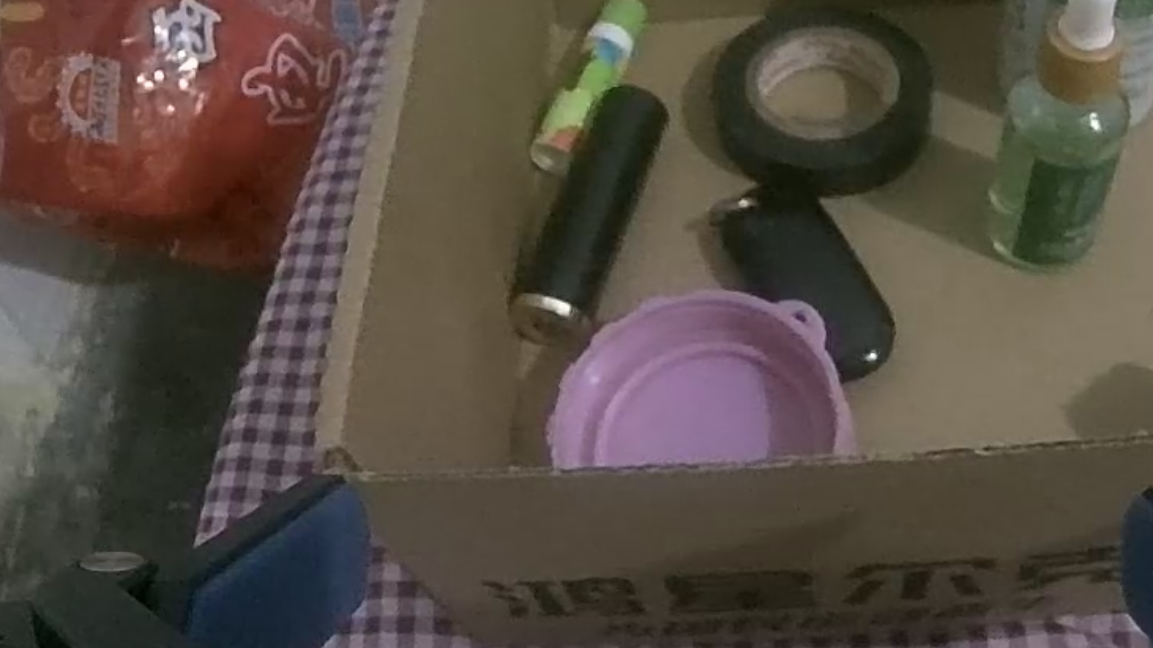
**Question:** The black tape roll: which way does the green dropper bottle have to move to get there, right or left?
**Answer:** left

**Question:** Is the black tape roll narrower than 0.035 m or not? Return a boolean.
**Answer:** false

